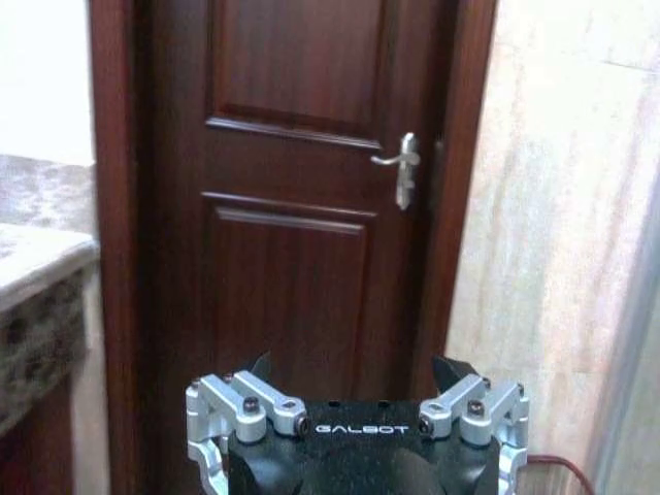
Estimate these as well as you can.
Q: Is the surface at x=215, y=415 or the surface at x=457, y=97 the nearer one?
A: The surface at x=215, y=415.
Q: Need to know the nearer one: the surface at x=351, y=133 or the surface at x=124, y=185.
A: The surface at x=124, y=185.
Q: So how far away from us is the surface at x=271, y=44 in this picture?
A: 79.1cm.
